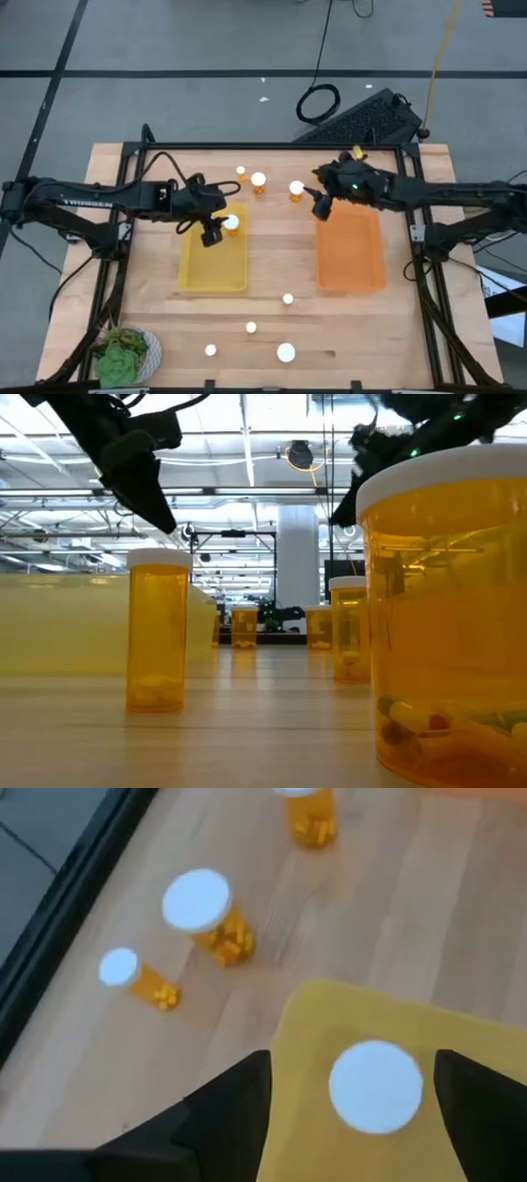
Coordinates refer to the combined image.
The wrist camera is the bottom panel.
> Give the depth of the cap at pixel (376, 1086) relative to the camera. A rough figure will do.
0.19 metres
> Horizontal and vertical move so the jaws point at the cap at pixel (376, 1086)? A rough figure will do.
right by 0.02 metres / down by 0.05 metres
